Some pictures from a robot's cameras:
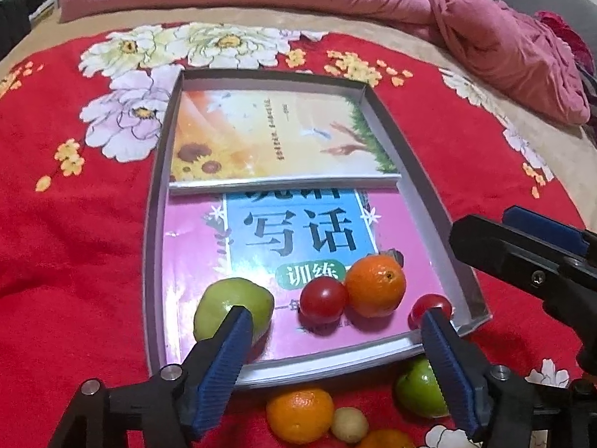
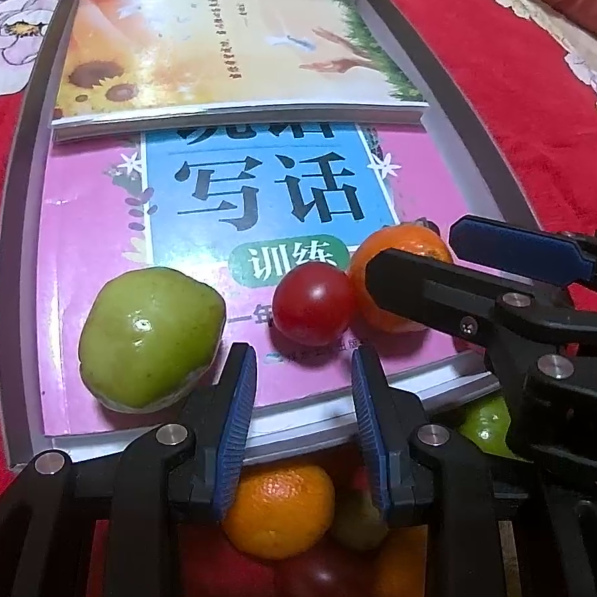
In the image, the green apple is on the left.
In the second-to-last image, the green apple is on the right.
